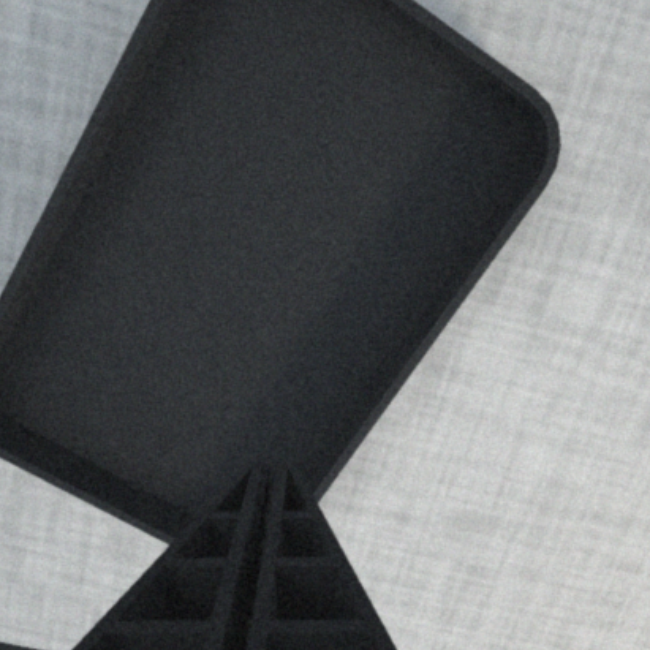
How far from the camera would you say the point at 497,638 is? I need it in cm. The depth is 30.5cm.
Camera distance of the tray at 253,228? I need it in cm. Approximately 24.5cm.
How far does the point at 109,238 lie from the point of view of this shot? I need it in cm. It's roughly 24.5cm from the lens.
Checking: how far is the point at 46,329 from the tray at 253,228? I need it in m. roughly 0.092m
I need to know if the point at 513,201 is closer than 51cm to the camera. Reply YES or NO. YES.
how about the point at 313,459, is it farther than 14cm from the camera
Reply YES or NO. YES.
